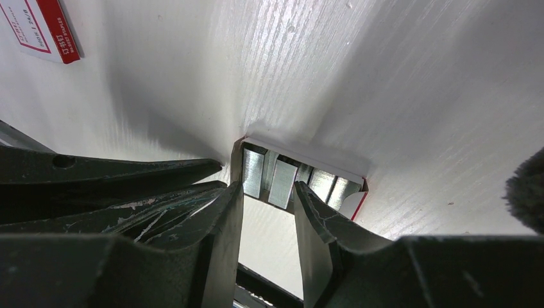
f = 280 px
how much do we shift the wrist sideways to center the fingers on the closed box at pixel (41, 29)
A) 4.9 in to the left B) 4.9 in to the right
A) 4.9 in to the left
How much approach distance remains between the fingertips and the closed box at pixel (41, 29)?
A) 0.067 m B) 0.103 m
A) 0.067 m
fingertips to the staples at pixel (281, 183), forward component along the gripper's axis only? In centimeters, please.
0.5 cm
